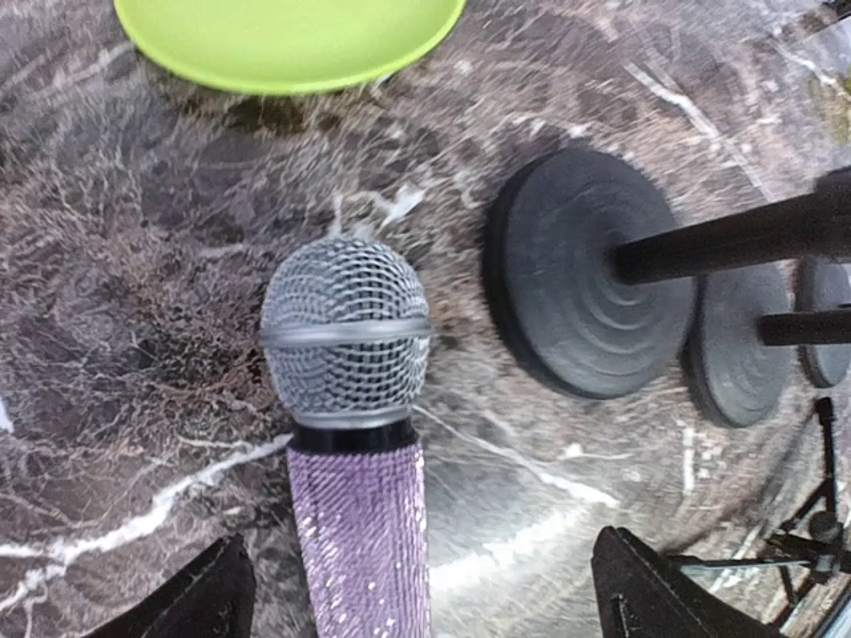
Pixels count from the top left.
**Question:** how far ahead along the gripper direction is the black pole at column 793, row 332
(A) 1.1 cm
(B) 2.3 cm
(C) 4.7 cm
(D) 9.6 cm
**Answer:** D

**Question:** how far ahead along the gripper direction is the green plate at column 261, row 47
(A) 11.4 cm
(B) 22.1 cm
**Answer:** A

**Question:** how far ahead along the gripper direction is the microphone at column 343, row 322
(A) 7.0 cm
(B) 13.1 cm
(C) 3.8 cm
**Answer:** C

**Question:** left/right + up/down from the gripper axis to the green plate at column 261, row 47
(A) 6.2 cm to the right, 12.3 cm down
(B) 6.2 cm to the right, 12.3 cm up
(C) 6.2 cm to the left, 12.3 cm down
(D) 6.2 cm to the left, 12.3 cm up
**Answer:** D

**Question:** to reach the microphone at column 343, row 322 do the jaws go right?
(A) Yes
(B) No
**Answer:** B

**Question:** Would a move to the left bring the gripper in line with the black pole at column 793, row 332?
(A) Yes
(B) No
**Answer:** B

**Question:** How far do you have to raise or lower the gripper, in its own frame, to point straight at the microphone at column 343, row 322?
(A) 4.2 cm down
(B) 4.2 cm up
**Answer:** B

